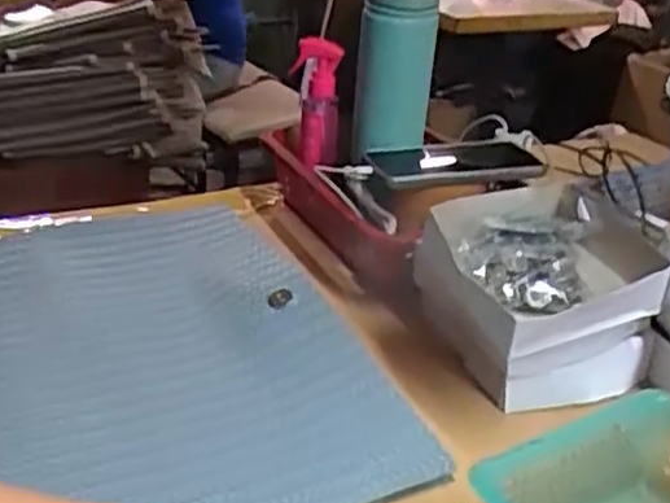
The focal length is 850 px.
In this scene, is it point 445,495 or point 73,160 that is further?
point 73,160

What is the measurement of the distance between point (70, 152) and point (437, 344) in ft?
2.469

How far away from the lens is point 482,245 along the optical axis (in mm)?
632

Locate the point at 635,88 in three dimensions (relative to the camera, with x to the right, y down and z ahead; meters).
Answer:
(0.734, -0.397, 2.089)

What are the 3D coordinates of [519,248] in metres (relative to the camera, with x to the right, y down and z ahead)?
(0.133, -0.002, 0.619)

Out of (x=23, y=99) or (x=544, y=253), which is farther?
(x=23, y=99)

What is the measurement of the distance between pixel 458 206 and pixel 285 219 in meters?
0.241

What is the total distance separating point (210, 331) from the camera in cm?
66.0

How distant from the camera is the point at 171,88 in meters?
1.265

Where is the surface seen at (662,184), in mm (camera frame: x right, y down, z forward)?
(334, -68, 876)

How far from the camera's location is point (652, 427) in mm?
545

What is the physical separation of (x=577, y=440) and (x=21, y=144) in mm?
934

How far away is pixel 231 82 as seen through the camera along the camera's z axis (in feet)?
5.918

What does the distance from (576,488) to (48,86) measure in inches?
36.15

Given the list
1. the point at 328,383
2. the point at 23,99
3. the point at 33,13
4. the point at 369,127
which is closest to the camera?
the point at 328,383

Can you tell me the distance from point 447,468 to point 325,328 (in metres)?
0.141

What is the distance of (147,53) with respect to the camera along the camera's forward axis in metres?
1.241

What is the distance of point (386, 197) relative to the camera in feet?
2.493

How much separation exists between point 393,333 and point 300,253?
0.148 metres

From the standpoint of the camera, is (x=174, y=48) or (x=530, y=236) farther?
(x=174, y=48)

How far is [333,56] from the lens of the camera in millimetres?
802

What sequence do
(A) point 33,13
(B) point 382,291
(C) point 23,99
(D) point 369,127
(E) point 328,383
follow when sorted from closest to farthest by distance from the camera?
(E) point 328,383 → (B) point 382,291 → (D) point 369,127 → (C) point 23,99 → (A) point 33,13

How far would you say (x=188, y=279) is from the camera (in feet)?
2.336
